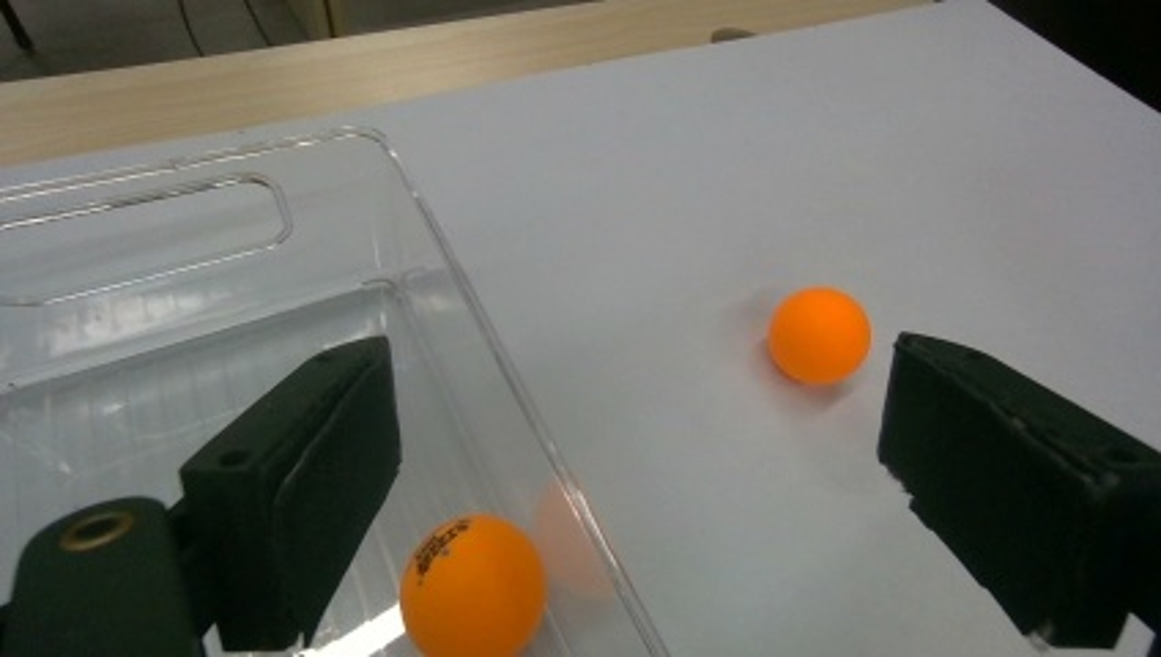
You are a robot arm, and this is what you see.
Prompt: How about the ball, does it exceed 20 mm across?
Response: yes

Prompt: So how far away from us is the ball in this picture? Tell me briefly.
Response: It's 231 mm away.

